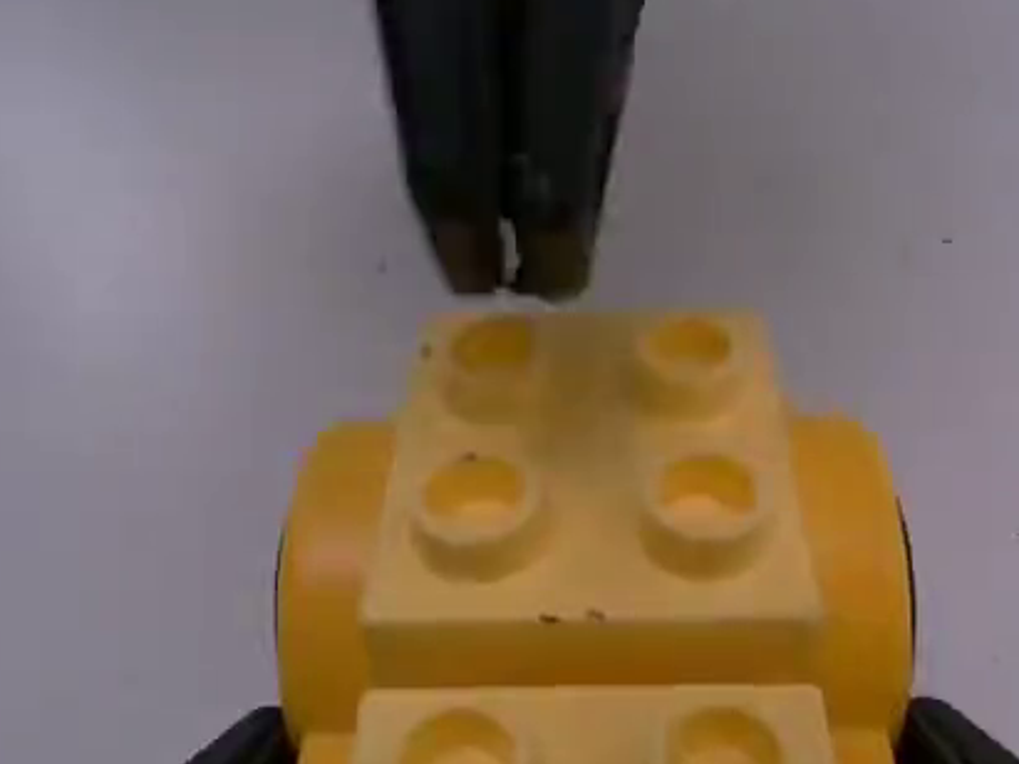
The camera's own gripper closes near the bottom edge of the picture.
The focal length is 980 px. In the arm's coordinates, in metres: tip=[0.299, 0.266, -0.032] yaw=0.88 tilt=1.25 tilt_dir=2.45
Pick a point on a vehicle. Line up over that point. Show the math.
Vehicle: pixel (596, 604)
Spot straight below the gripper: (605, 760)
Error right in the picture: about -0.001 m
Error up in the picture: about -0.002 m
Picture right, in the arm's axes = (cos(yaw), sin(yaw)) = (cos(0.88), sin(0.88)) = (0.637, 0.771)
Picture up, in the arm's axes = (-sin(yaw), cos(yaw)) = (-0.771, 0.637)
Move = error right * picture right + error up * picture up = -0.001 * (0.637, 0.771) + (-0.002) * (-0.771, 0.637) = (0.001, -0.002) m
Target = tip + move = (0.299, 0.266) + (0.001, -0.002) = (0.300, 0.264) m
Length of the move = sqrt(0.001^2 + (-0.002)^2) = 0.002 m
Already lined up (within 0.02 m)? 0.002 < 0.02, so yes
